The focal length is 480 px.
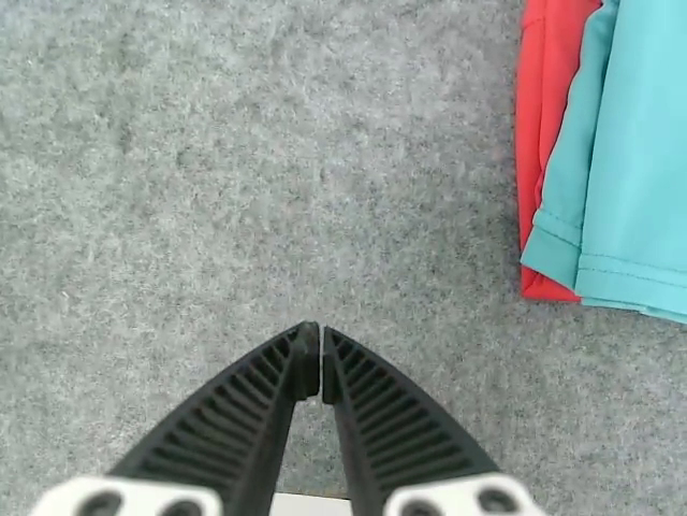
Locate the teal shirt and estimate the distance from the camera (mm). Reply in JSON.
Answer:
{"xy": [633, 140], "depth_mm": 210}

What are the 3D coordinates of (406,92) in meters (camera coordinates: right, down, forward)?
(0.027, -0.085, 0.250)

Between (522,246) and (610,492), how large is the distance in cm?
12.8

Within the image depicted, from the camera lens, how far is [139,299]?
23.5cm

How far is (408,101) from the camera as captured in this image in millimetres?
249

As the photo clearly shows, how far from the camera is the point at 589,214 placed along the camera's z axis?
0.212 m

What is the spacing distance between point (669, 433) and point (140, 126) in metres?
0.305

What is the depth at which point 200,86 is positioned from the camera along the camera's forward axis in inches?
9.67

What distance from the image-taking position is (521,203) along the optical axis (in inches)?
9.57

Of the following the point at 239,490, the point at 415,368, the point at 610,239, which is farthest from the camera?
the point at 415,368

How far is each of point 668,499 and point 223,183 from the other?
0.271 m

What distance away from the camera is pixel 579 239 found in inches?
8.48

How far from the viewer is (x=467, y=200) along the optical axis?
24.6cm

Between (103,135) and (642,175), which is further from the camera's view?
(103,135)

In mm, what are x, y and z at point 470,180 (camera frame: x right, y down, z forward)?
(60, -40, 247)

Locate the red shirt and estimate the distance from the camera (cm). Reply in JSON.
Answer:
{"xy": [542, 108], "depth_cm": 23.7}

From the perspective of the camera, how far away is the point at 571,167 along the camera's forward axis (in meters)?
0.221

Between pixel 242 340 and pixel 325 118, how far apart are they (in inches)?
4.67
